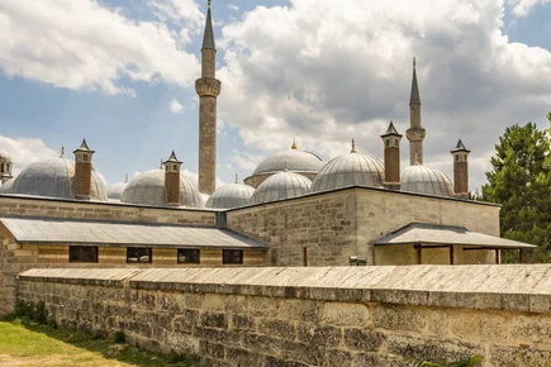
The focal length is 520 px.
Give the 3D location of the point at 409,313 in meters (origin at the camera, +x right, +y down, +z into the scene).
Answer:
(1.02, 0.98, 3.88)

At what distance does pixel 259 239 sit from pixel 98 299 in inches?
542

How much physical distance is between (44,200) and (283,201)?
9018 millimetres

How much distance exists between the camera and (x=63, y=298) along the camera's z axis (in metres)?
10.6

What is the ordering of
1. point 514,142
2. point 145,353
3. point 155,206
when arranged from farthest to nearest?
point 514,142
point 155,206
point 145,353

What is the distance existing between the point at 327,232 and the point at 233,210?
6563 mm

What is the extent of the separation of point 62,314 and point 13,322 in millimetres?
2852

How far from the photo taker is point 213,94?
108ft

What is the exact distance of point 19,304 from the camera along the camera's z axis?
1391cm

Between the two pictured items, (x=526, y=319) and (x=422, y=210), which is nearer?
(x=526, y=319)

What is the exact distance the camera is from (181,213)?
78.0 feet

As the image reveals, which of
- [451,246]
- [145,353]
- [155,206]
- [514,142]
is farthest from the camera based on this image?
[514,142]

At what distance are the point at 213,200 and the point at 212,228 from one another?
20.7 feet

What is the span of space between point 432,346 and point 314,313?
3.94 ft

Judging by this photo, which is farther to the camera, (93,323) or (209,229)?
(209,229)

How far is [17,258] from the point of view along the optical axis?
1598cm

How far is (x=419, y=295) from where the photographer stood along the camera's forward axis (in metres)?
3.75

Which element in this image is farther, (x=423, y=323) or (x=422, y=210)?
(x=422, y=210)

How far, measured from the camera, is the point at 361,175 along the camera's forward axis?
2225 centimetres

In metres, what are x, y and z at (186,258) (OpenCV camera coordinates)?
(-3.37, 2.88, 19.96)

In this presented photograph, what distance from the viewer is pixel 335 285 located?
4.47 metres

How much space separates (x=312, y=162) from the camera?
36.4 metres

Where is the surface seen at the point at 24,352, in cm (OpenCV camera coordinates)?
(-379, 256, 795)
